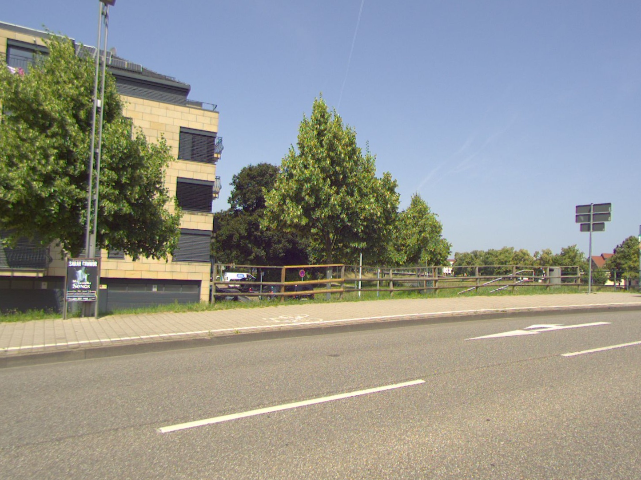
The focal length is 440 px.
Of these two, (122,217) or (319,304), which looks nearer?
(319,304)

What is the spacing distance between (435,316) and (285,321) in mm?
3888

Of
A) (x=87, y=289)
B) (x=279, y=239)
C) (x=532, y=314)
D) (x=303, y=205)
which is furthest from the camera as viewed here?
(x=279, y=239)

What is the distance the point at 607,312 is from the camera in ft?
38.3

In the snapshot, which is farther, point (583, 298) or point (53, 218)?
point (583, 298)

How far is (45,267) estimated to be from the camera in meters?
20.6

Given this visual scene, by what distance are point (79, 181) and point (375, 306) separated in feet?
28.1

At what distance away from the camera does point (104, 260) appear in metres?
21.8

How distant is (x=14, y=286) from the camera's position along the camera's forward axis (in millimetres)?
20221

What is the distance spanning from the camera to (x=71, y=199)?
36.5 ft

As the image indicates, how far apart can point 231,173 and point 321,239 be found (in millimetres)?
34982

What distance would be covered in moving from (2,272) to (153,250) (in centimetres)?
1096

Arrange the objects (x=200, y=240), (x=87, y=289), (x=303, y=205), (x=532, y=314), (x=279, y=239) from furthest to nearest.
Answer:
1. (x=279, y=239)
2. (x=200, y=240)
3. (x=303, y=205)
4. (x=532, y=314)
5. (x=87, y=289)

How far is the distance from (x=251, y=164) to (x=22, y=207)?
3779 cm

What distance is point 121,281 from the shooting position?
22.3 meters

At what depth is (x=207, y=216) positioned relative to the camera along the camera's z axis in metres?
24.1

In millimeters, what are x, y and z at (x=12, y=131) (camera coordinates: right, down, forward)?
(-7376, -2486, 10272)

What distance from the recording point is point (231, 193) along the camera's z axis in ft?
158

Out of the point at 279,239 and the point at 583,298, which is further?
the point at 279,239

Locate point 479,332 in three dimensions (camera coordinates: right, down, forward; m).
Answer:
(3.01, 1.69, 8.36)

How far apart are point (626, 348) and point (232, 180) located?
45.7 meters

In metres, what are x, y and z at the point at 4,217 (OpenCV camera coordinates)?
(-9.38, -0.65, 12.71)

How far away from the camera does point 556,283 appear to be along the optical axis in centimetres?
1848
